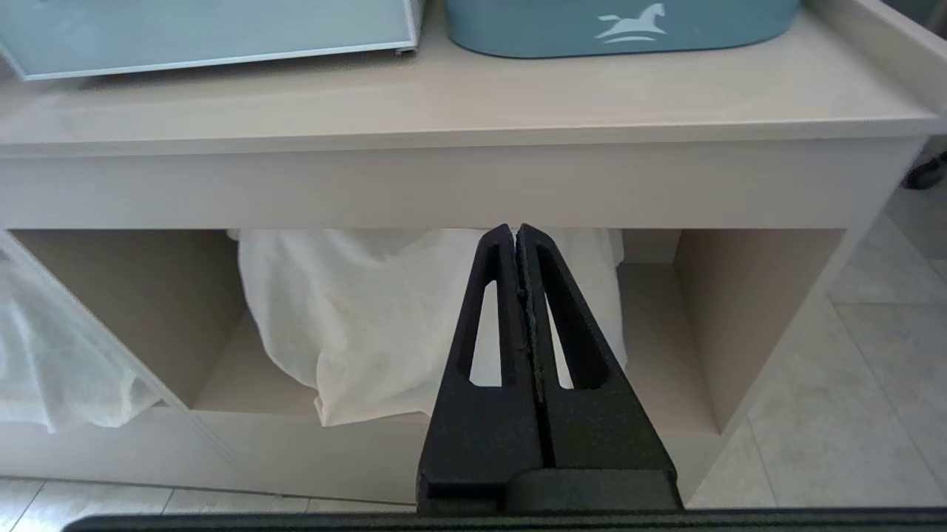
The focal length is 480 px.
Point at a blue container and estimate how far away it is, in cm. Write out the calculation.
Location: (511, 28)
Opposite edges: (449, 29), (787, 29)
Apparent size = 787 - 449 = 338 px
Physical size ≈ 30.2 cm
Distance = focal length * physical size / apparent size = 480 * 30.2 / 338 = 42.9 cm
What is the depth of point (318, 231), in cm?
59.6
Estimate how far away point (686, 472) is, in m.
0.772
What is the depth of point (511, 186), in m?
0.387
